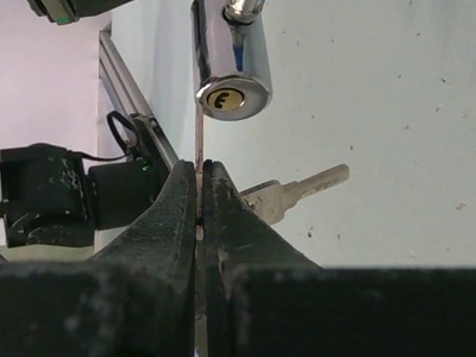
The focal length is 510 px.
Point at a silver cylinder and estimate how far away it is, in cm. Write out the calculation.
Location: (230, 44)
Opposite edges: (194, 55), (265, 50)
Span in pixels = sqrt((265 - 194)^2 + (55 - 50)^2) = 71 px
True span ≈ 2.3 cm
Depth = focal length * true span / span in pixels = 510 * 2.3 / 71 = 16.5 cm
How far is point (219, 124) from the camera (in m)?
0.366
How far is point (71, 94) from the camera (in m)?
0.776
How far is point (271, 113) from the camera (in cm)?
29.6
